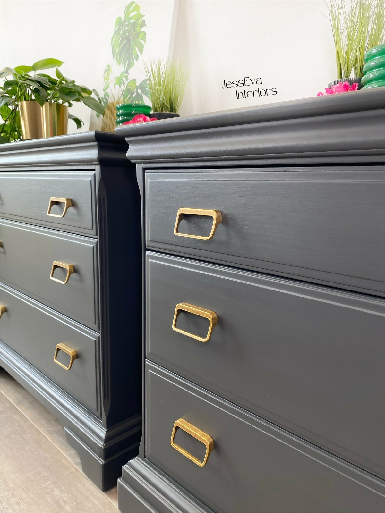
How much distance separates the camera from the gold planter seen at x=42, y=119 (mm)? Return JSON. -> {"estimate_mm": 1758}
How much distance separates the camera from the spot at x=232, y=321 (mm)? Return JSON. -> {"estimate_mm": 1052}
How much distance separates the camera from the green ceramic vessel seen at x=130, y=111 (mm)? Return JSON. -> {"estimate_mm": 1533}
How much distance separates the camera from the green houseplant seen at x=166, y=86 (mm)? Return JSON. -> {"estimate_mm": 1518}
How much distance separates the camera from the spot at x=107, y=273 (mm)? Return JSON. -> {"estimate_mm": 1331}
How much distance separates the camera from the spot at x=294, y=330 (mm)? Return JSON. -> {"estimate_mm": 971}
